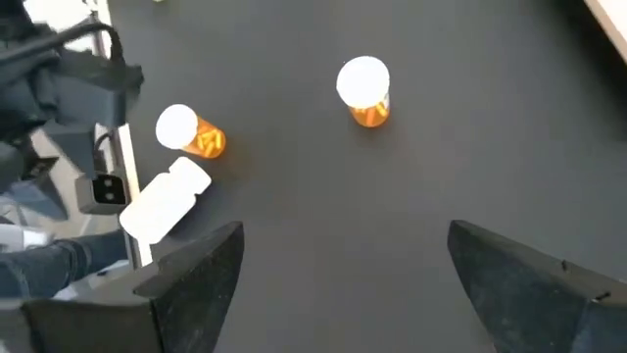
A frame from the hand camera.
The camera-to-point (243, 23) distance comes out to 40.3 centimeters.
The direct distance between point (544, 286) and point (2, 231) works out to 130.9 centimeters.
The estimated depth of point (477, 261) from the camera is 8.9 centimeters.
